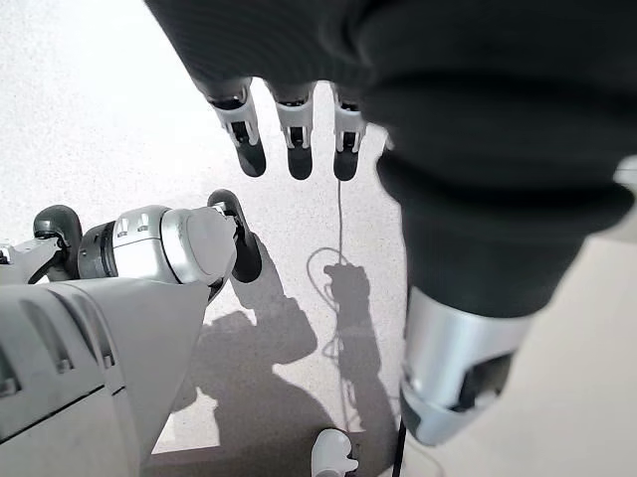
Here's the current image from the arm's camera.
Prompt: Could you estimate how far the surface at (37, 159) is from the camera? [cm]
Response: 56.1

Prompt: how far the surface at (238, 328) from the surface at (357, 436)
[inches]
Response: 15.1

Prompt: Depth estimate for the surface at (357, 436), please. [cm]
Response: 72.2

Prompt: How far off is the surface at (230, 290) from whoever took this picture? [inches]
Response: 26.0

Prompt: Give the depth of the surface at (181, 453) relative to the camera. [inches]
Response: 27.2

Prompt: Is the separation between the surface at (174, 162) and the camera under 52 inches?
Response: yes

